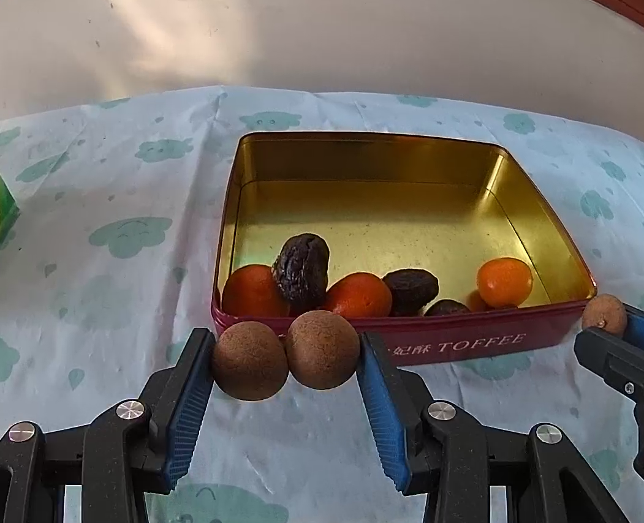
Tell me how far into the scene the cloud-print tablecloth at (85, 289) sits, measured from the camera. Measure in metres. 0.23
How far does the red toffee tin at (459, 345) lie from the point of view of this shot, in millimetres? 201
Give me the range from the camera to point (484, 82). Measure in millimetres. 558
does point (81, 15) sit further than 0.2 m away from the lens Yes
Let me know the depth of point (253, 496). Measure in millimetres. 157
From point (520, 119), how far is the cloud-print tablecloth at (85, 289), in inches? 22
